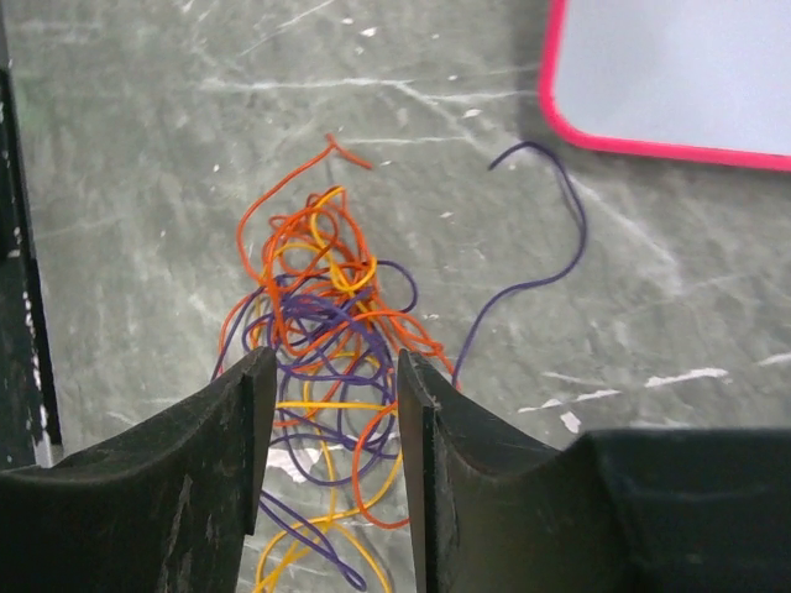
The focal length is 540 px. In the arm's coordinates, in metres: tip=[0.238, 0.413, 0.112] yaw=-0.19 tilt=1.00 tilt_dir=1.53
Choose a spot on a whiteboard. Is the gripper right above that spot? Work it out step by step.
Whiteboard: pixel (712, 80)
Spot straight below the gripper: (394, 359)
Gap right in the image ≈ 0.124 m
Gap up in the image ≈ 0.100 m
Image right, in the arm's axes = (cos(yaw), sin(yaw)) = (cos(-0.19), sin(-0.19)) = (0.982, -0.189)
Image up, in the arm's axes = (-sin(yaw), cos(yaw)) = (0.189, 0.982)
Move = gap right · image right + gap up · image up = 0.124 · (0.982, -0.189) + 0.100 · (0.189, 0.982) = (0.141, 0.075) m
New position = tip + move = (0.238, 0.413) + (0.141, 0.075) = (0.379, 0.488) m
Length of the move = √(0.141² + 0.075²) = 0.160 m
Lined up (within 0.02 m)? 0.160 ≥ 0.02, so no
